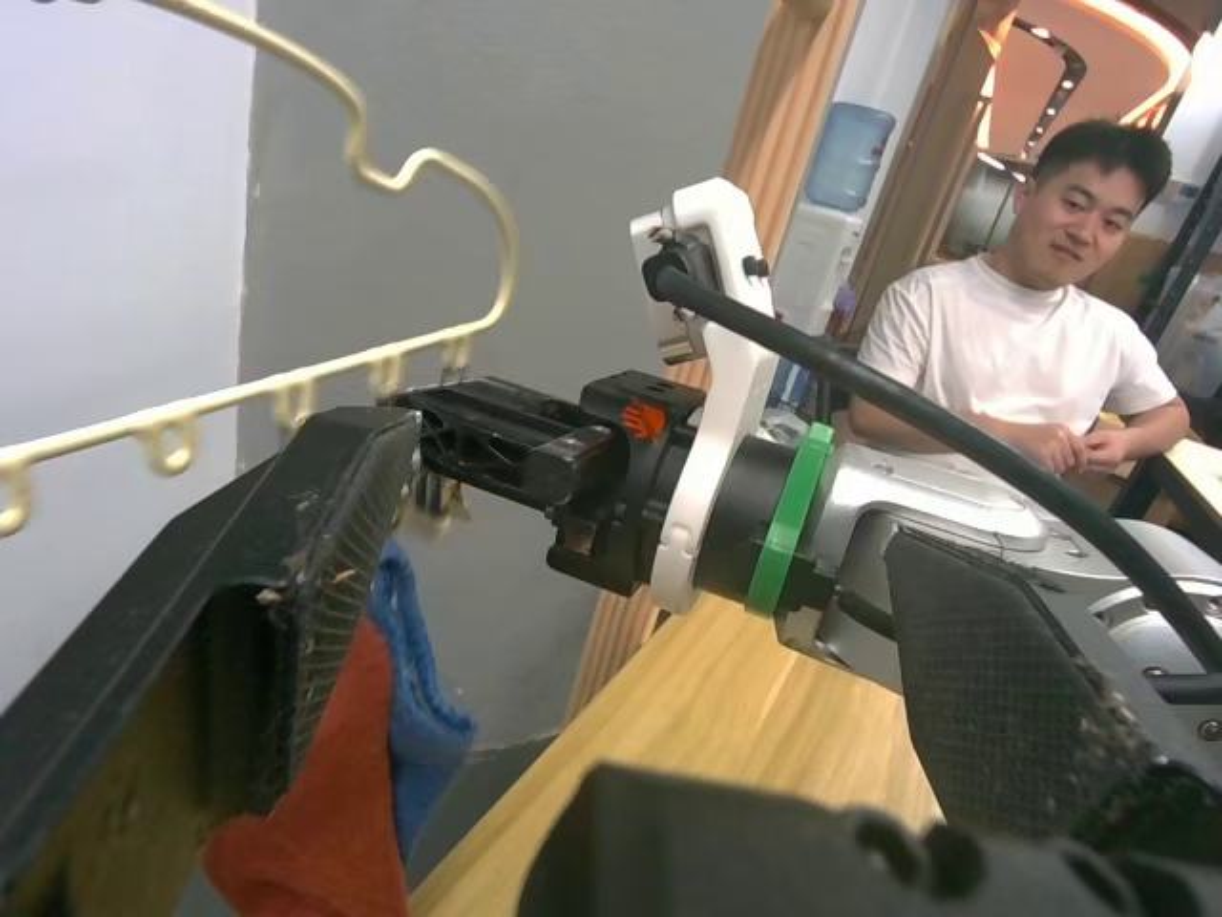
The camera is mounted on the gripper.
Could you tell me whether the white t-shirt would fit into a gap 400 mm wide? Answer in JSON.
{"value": true}
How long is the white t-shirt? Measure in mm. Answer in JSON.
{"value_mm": 473}
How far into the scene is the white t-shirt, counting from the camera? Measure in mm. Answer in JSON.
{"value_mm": 1135}
